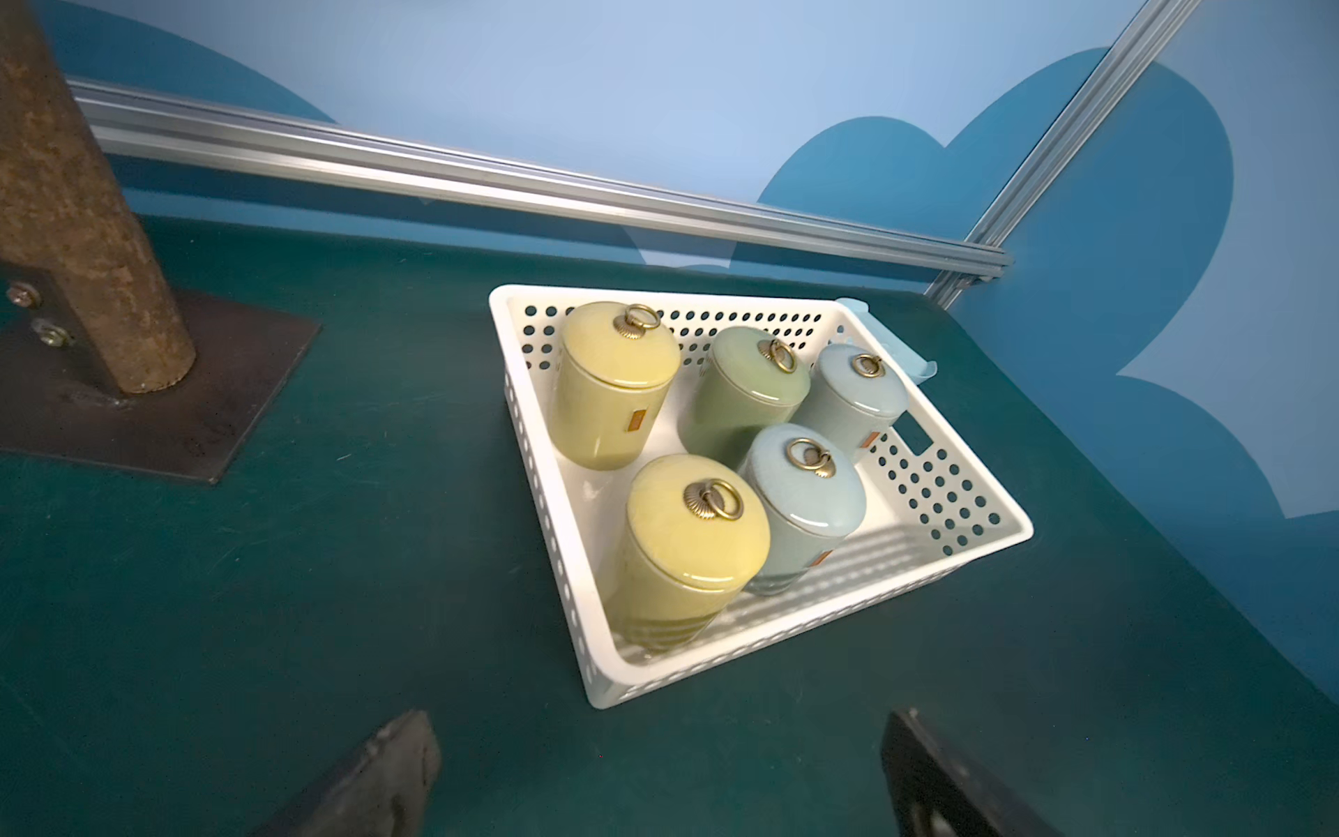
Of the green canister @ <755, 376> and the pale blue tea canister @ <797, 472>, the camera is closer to the pale blue tea canister.
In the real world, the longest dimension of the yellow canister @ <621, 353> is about 107 mm.
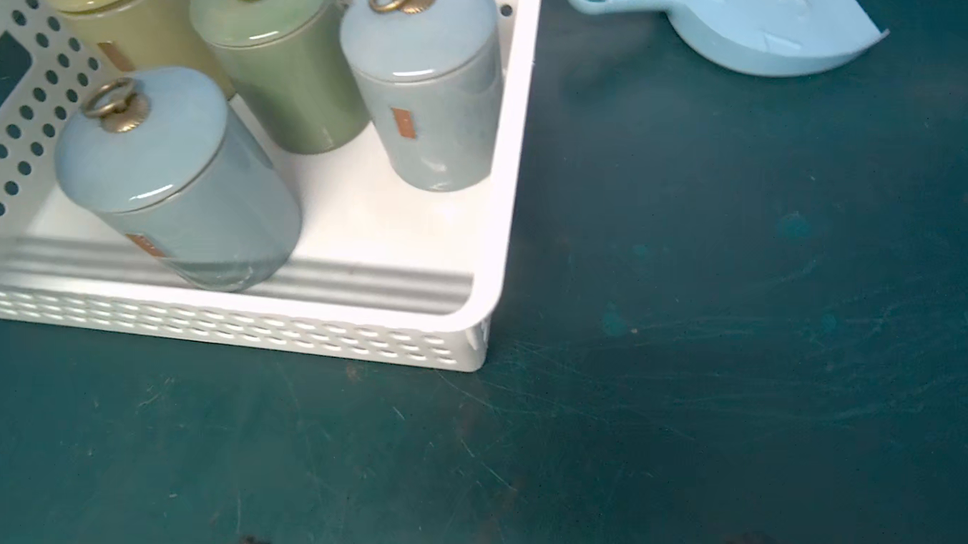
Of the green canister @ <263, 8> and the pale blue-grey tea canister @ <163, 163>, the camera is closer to the pale blue-grey tea canister.
